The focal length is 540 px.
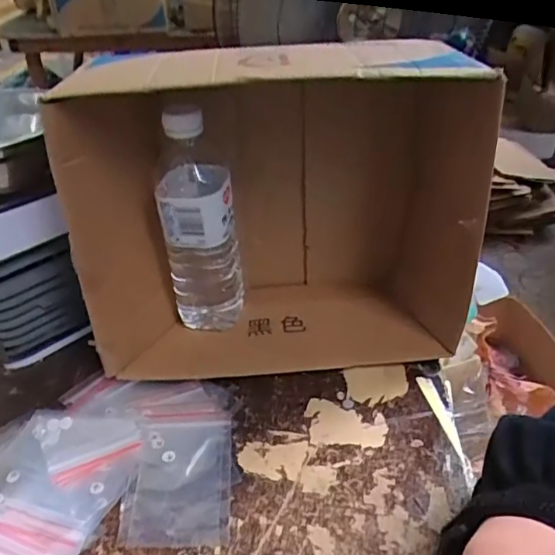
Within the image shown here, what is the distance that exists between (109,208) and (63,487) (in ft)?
0.710

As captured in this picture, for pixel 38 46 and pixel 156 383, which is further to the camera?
pixel 38 46

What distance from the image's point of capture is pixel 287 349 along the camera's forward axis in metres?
0.523

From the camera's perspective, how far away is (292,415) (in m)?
0.463

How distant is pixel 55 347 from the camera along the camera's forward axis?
0.529 m

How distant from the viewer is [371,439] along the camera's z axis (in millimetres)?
441

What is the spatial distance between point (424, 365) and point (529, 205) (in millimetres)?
1908

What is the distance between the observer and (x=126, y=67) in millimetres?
377

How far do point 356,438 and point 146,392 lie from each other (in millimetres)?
187

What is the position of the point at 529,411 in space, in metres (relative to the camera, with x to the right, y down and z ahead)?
(0.466, 0.248, 1.008)

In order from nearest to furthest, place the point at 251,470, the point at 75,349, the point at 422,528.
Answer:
the point at 422,528 → the point at 251,470 → the point at 75,349

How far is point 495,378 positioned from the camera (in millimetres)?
982

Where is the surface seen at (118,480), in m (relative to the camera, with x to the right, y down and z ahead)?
(-0.121, 0.153, 0.412)

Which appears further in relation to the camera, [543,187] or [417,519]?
[543,187]

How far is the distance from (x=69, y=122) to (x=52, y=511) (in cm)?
27.6

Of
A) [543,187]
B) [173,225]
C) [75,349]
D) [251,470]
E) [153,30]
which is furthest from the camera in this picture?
[543,187]

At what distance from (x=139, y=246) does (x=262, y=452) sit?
0.207 metres

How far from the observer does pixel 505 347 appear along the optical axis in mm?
1563

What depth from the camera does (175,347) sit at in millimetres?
526

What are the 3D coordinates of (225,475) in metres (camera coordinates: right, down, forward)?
(-0.040, 0.152, 0.418)

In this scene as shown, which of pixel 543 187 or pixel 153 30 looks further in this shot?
pixel 543 187

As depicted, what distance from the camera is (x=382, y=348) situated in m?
0.507

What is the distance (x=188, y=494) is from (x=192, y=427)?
60 millimetres
